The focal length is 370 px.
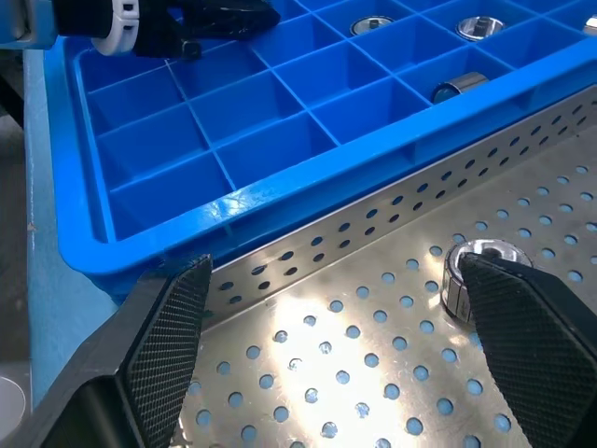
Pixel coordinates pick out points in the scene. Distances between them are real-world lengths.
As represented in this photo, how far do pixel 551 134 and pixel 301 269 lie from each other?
0.17 m

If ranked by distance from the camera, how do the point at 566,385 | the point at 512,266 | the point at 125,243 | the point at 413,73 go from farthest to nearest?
1. the point at 413,73
2. the point at 125,243
3. the point at 512,266
4. the point at 566,385

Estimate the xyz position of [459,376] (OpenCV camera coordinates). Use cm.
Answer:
(7.1, 6.6, 15.6)

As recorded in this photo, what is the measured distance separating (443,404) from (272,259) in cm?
9.4

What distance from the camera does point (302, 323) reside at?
17.8 centimetres

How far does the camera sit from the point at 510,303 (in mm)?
79

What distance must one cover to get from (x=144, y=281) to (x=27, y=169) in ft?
0.83

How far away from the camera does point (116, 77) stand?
0.27 metres

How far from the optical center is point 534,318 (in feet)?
0.23

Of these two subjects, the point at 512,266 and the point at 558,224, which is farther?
the point at 558,224

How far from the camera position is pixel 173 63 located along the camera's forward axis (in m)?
0.26

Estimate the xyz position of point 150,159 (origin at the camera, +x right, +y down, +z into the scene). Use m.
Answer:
(-0.095, -0.042, 0.244)

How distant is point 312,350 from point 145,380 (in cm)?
11.7

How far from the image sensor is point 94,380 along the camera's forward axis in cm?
5.5

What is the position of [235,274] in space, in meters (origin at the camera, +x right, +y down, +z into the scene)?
(-0.025, 0.023, 0.158)

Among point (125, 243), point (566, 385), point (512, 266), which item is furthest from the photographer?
point (125, 243)

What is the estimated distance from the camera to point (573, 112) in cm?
20.5

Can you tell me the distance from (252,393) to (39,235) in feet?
0.55

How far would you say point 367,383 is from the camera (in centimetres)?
15.9

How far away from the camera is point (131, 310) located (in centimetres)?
6.9

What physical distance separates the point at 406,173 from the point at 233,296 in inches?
4.01

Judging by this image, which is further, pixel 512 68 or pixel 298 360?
pixel 512 68

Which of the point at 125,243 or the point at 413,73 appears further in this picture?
the point at 413,73
